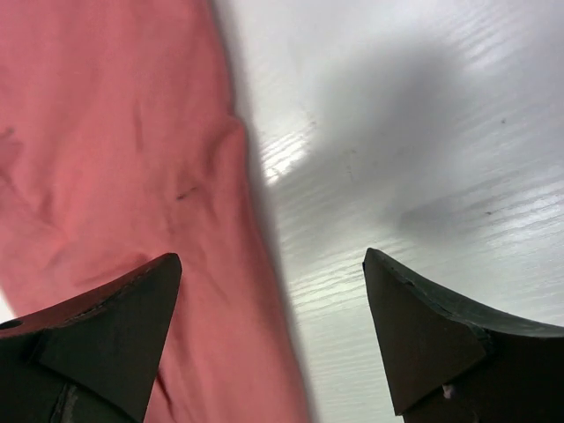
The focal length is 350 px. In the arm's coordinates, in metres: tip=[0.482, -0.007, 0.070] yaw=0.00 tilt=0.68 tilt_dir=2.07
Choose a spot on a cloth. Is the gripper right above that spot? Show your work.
Cloth: pixel (124, 149)
Going straight down, the gripper lands at: (302, 229)
Error right in the image ≈ -0.103 m
Error up in the image ≈ 0.041 m
Image right, in the arm's axes = (cos(yaw), sin(yaw)) = (cos(0.00), sin(0.00)) = (1.000, 0.000)
Image up, in the arm's axes = (-sin(yaw), cos(yaw)) = (0.000, 1.000)
Move = error right × image right + error up × image up = -0.103 × (1.000, 0.000) + 0.041 × (0.000, 1.000) = (-0.103, 0.041) m
New position = tip + move = (0.482, -0.007) + (-0.103, 0.041) = (0.379, 0.034) m
Distance to move = √((-0.103)² + 0.041²) = 0.111 m
Lined up (within 0.02 m)? 0.111 ≥ 0.02, so no
